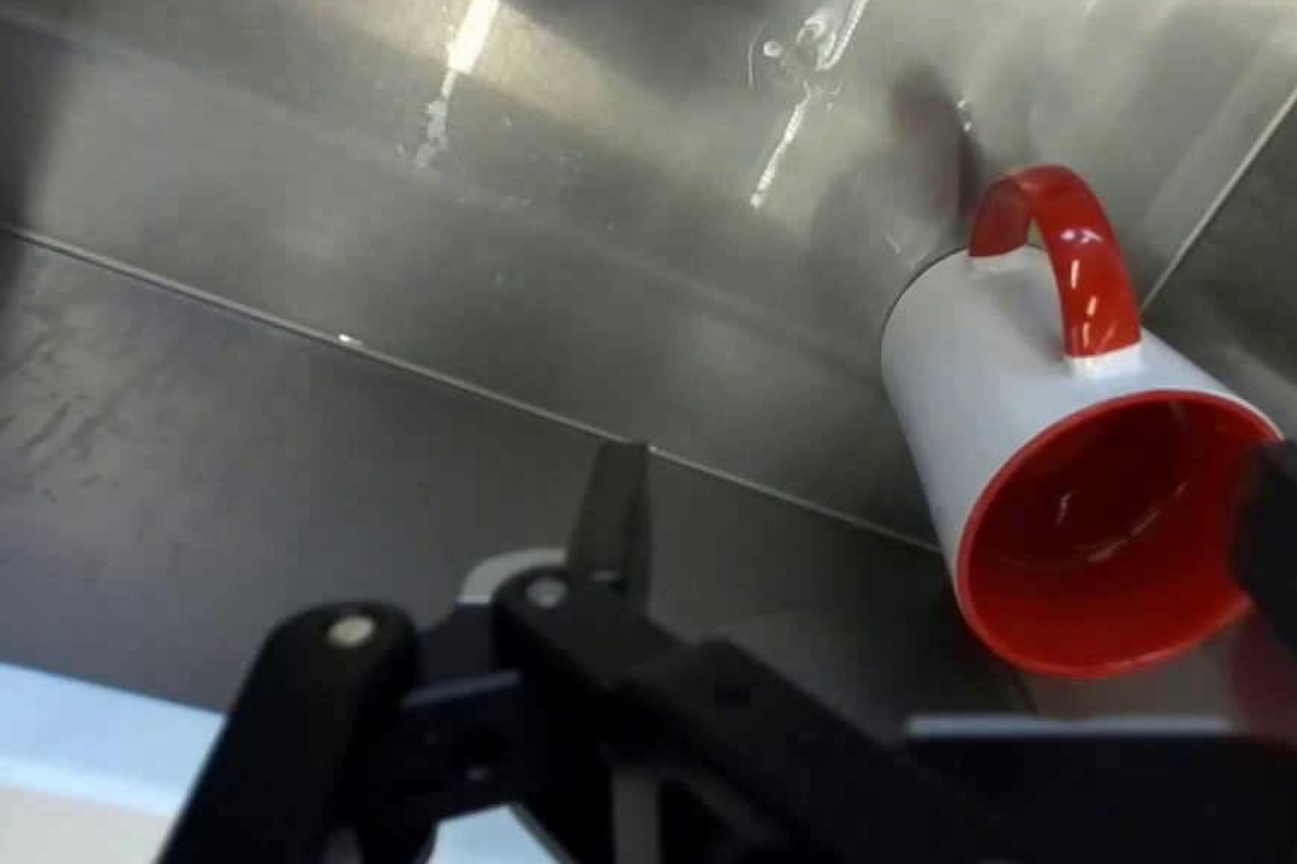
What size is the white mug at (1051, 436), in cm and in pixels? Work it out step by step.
Real span ~ 13.4 cm
Opposite edges: (923, 271), (1207, 635)
Span in pixels = sqrt((1207 - 923)**2 + (635 - 271)**2) = 462 px
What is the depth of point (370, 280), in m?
0.33
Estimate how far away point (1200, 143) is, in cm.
35.0
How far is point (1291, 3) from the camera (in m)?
0.33
